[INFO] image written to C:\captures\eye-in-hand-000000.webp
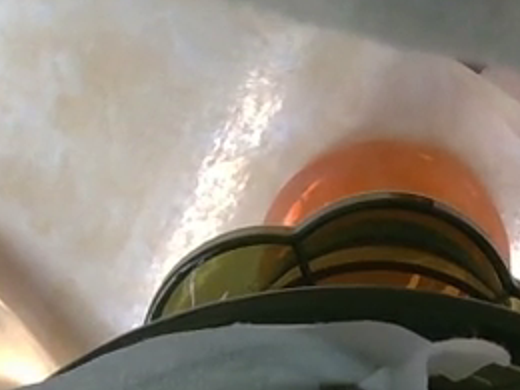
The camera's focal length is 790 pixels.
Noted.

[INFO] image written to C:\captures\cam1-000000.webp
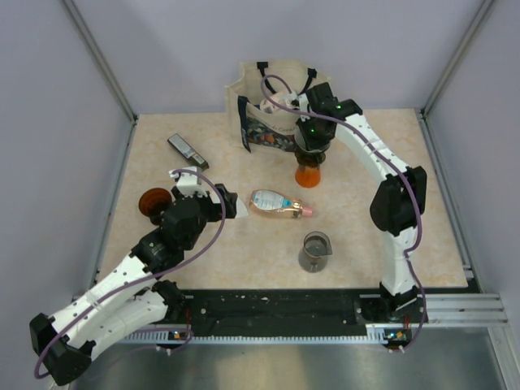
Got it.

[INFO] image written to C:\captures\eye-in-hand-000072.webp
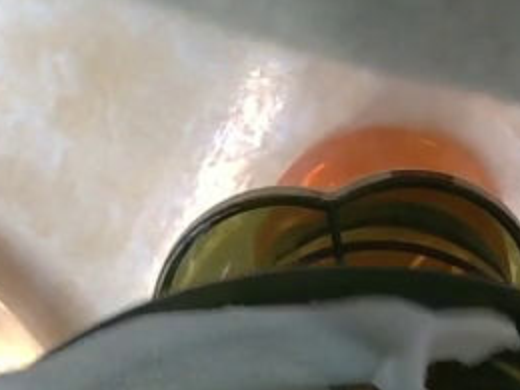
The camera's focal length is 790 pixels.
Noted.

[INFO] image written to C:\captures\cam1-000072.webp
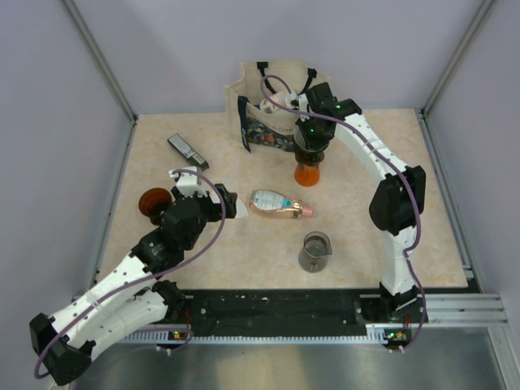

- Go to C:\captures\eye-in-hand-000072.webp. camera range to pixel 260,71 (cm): 27.6
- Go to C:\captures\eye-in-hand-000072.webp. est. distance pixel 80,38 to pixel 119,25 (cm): 1.4
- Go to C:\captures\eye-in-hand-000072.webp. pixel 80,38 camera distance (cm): 28.5
